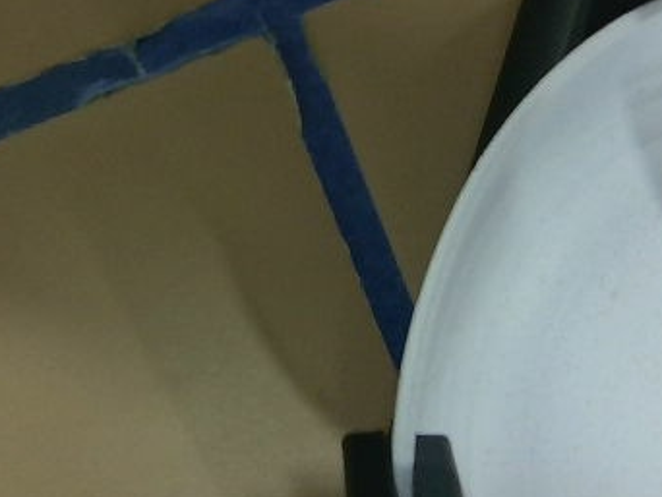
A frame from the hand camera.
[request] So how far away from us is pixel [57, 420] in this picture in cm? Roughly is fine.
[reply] 20
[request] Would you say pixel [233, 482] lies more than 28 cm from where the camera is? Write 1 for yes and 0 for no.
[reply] 0
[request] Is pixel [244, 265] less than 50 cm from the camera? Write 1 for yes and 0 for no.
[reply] 1
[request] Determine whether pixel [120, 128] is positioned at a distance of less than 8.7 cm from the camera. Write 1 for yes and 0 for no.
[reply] 0
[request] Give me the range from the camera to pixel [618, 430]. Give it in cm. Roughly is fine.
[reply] 20
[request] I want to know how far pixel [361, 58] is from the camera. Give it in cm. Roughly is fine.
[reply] 20
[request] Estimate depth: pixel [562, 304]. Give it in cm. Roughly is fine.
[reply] 20
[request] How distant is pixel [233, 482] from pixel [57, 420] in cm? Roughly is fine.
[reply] 4
